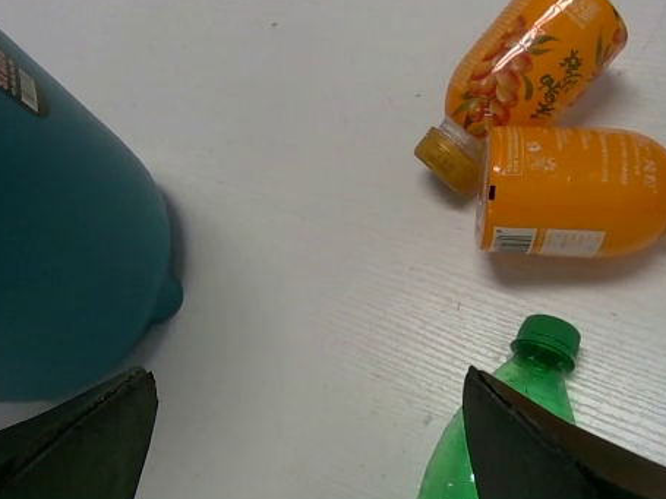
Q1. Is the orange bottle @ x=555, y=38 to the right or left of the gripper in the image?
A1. right

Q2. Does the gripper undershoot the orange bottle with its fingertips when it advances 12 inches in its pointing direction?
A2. no

